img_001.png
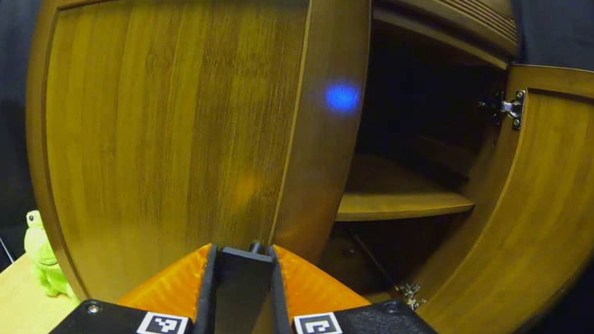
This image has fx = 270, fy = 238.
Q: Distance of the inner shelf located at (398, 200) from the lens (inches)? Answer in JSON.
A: {"estimate_in": 11.2}
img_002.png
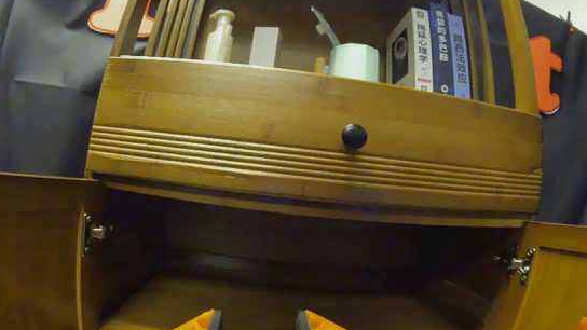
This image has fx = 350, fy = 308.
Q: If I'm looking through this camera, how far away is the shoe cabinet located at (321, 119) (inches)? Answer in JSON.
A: {"estimate_in": 13.4}
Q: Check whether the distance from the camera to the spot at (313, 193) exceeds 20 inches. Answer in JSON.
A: {"estimate": false}
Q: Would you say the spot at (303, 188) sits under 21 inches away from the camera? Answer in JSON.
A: {"estimate": true}
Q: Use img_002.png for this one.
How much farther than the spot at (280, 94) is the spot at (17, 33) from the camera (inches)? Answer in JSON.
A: {"estimate_in": 6.9}
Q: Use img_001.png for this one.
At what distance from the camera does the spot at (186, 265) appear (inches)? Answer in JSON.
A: {"estimate_in": 4.4}
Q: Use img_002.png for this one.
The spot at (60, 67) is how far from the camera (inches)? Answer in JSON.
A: {"estimate_in": 22.7}
